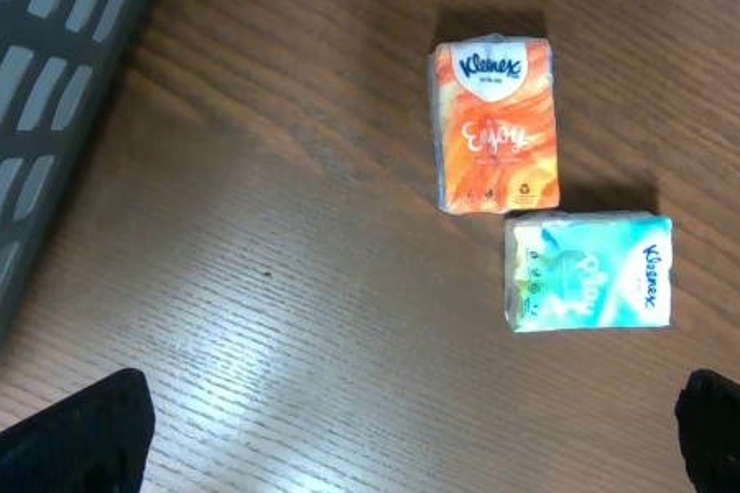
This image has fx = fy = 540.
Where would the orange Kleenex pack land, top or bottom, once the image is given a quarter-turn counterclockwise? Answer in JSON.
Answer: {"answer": "top"}
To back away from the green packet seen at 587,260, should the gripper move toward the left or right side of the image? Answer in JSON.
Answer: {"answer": "left"}
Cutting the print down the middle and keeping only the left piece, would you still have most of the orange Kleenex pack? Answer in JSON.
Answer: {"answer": "no"}
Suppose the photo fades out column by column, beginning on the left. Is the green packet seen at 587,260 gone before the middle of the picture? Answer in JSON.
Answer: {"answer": "no"}
